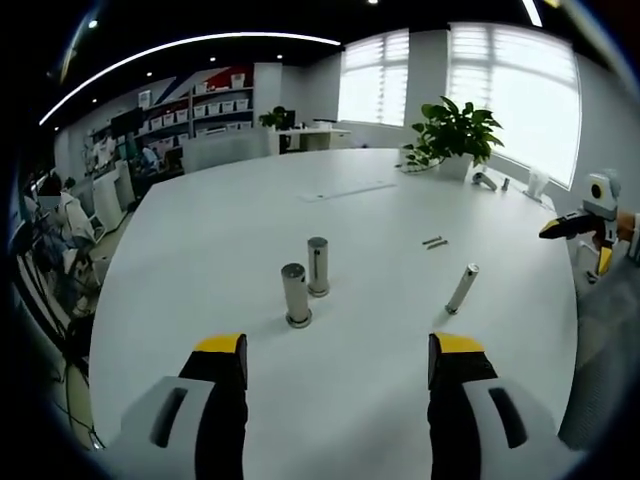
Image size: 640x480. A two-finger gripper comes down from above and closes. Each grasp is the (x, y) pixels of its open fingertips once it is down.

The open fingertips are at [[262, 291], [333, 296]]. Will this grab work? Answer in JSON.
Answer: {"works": true}

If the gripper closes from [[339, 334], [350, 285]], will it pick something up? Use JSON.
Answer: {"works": false, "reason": "misses"}

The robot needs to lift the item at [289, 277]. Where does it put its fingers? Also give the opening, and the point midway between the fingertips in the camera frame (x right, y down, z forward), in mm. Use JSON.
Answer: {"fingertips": [[272, 298], [319, 293]], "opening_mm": 42, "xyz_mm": [-34, 46, 182]}

